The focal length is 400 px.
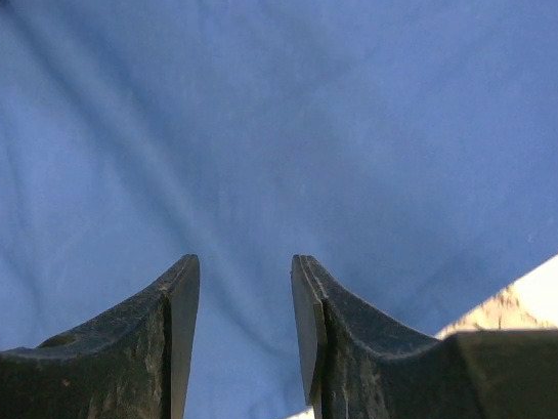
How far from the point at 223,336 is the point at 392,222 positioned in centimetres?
12.3

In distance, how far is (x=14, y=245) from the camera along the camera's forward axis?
10.07 inches

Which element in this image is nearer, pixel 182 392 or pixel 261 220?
pixel 182 392

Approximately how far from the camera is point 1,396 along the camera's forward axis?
3.8 centimetres

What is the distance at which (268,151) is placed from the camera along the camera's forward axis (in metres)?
0.224

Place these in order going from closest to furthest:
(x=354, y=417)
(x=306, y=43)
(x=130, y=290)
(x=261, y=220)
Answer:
(x=354, y=417) → (x=306, y=43) → (x=261, y=220) → (x=130, y=290)

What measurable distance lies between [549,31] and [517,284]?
133 millimetres

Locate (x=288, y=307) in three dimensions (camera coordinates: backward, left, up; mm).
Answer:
(-239, -5, -58)

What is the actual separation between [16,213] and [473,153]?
0.274 m

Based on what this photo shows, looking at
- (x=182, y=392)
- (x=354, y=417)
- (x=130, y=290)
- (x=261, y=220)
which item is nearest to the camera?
(x=354, y=417)

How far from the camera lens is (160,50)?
219 millimetres

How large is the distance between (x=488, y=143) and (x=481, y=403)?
20.7cm

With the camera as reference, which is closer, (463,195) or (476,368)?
(476,368)

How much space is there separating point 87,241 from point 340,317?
0.210 m

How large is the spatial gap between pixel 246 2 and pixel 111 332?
188 mm

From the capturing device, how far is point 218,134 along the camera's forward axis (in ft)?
0.738

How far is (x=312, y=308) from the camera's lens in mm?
95

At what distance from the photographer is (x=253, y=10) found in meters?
0.210

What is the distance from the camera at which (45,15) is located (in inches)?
8.70

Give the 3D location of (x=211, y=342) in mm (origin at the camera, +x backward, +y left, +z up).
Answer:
(-250, 42, -83)

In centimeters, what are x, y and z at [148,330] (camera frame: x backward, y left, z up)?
(-8.0, 2.6, -2.4)

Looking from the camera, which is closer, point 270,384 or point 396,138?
point 396,138

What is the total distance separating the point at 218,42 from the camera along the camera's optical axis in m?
0.215
